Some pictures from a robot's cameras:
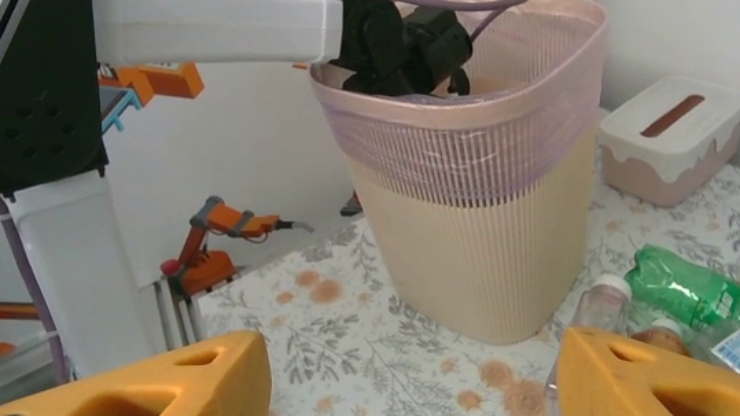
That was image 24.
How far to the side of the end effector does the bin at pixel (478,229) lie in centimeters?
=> The side offset from the fingertips to the bin at pixel (478,229) works out to 5.9 cm right.
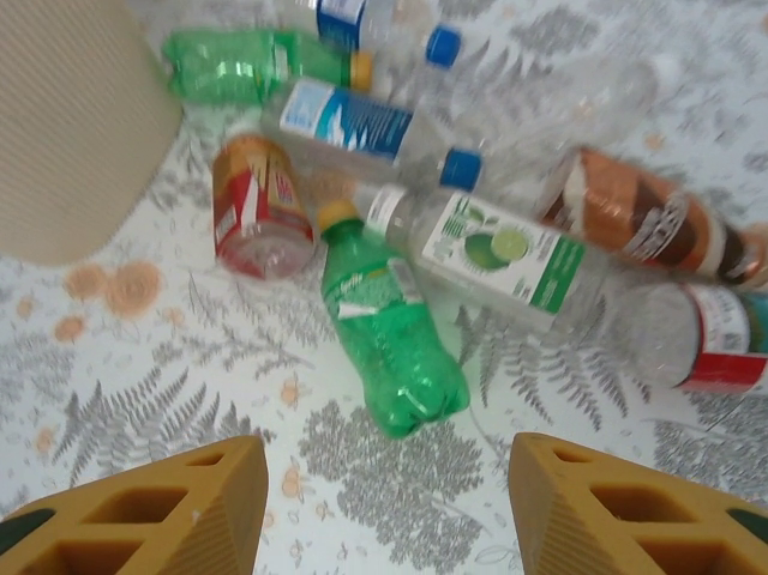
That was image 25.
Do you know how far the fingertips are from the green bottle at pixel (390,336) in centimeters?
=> The green bottle at pixel (390,336) sits 18.6 cm from the gripper's fingertips.
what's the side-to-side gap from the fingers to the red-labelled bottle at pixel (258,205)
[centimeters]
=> The arm's lateral step to align the jaws with the red-labelled bottle at pixel (258,205) is 8.1 cm left.
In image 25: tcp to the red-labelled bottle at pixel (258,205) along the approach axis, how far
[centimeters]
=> The along-axis distance from the fingertips to the red-labelled bottle at pixel (258,205) works out to 22.1 cm.
